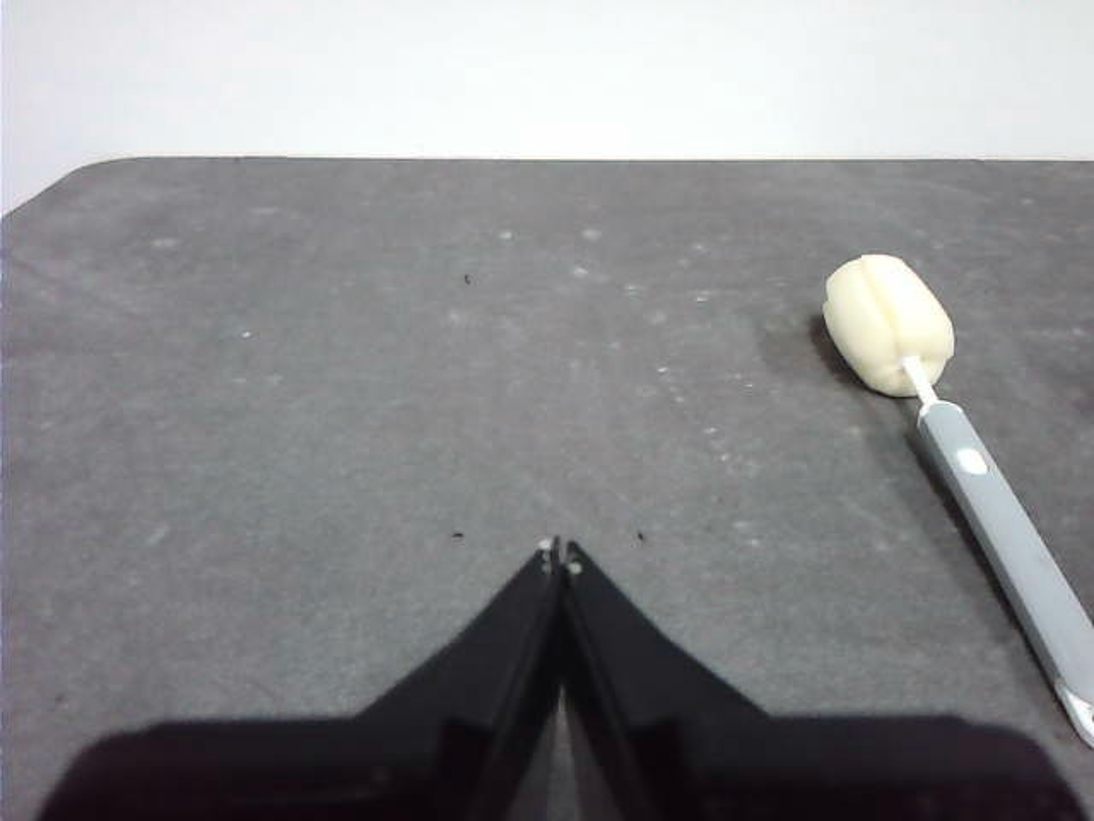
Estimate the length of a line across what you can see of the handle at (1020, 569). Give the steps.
True size: about 2.0 cm
Opposite edges: (1000, 580), (1049, 554)
Size in pixels = sqrt((1049 - 1000)^2 + (580 - 554)^2) = 55 px
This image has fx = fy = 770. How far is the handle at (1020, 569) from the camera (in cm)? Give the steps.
Distance = focal length * true size / size in pixels = 770 * 2.0 / 55 = 28.0 cm
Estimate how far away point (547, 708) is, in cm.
11.5
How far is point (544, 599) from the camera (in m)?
0.11
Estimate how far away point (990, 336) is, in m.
0.46
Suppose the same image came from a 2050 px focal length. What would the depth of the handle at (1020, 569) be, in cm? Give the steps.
Distance = focal length * true size / size in pixels = 2050 * 2.0 / 55 = 74.5 cm
